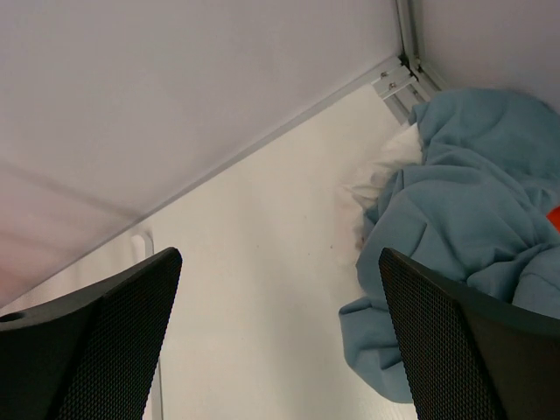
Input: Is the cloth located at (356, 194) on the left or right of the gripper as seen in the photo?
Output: right
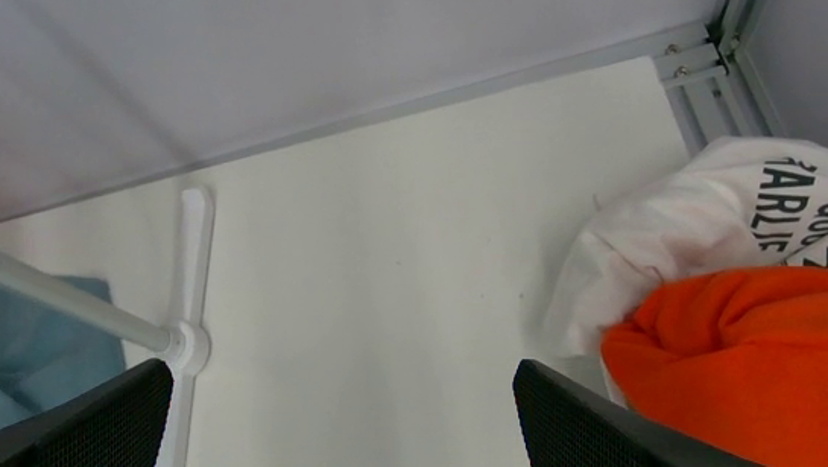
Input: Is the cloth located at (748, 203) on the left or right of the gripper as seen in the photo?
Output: right
